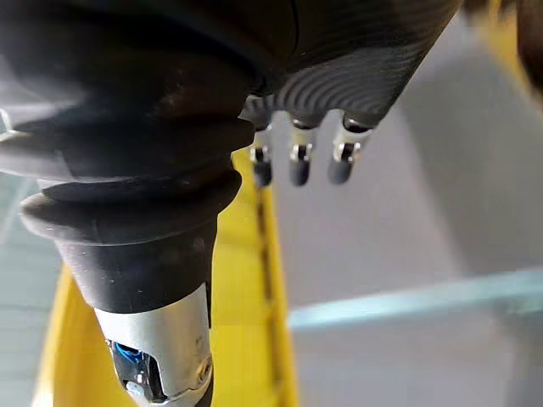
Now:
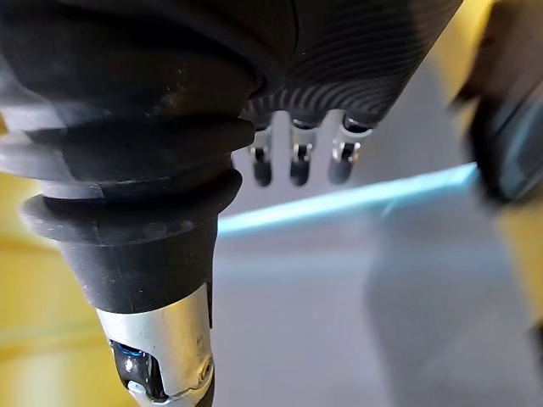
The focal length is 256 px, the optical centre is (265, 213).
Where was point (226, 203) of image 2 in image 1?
on the gripper
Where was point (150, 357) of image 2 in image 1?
on the gripper
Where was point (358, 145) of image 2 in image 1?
on the gripper
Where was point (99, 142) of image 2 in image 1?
on the gripper
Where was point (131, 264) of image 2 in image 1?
on the gripper
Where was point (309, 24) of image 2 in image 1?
on the gripper
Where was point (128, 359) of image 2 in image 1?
on the gripper
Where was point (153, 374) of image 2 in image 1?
on the gripper
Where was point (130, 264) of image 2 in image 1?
on the gripper
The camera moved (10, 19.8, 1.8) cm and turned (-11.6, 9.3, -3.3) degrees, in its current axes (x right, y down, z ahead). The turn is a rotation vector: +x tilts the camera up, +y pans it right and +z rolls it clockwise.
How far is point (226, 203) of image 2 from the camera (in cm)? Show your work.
In image 1: it moves with the camera, so can't triangulate
Depth by eye ≈ 7.1 cm
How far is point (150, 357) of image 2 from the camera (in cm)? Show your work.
In image 1: it moves with the camera, so can't triangulate
Depth by eye ≈ 8.2 cm
